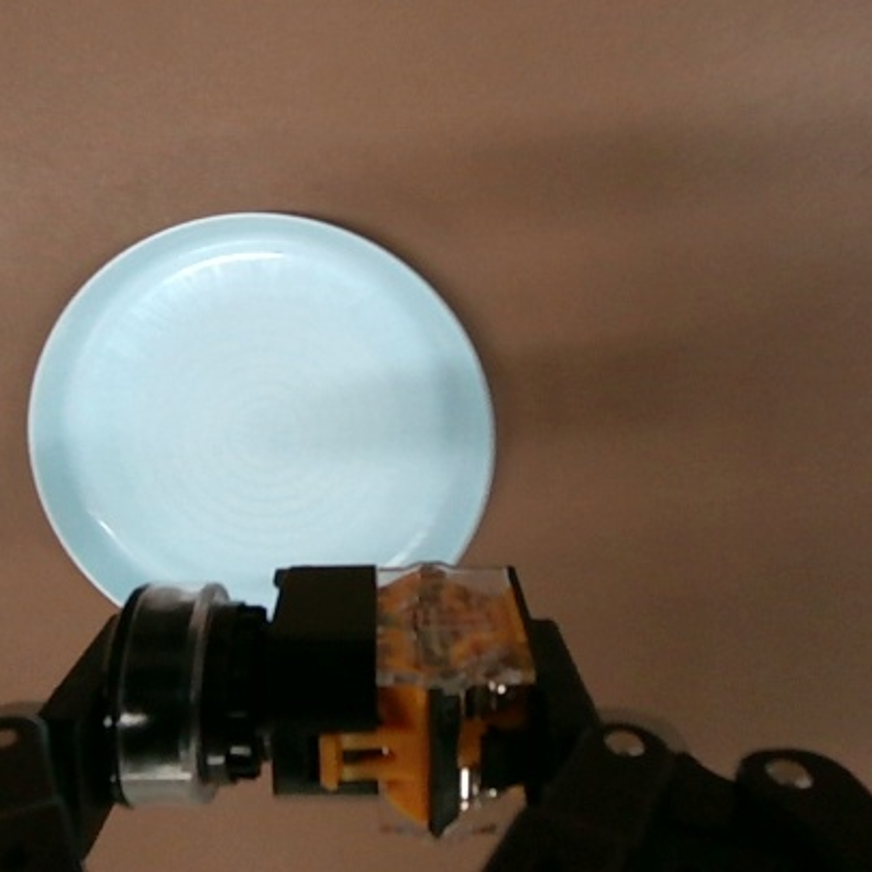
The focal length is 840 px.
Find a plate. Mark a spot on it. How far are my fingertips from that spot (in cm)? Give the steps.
Where the fingertips would meet: at (332, 680), depth ≈ 16.4 cm
Plate: at (260, 400), depth ≈ 34.3 cm
Ahead = object depth - fingertip depth = 34.3 - 16.4 = 17.9 cm
Right of the fingertips ≈ -4.1 cm
Down from the fingertips ≈ -4.8 cm
Total distance = √(ahead² + right² + down²) = √(17.9² + (-4.1)² + (-4.8)²) = 19.0 cm
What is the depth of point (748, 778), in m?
0.103
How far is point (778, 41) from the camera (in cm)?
32.0
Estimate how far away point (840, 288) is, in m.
0.340
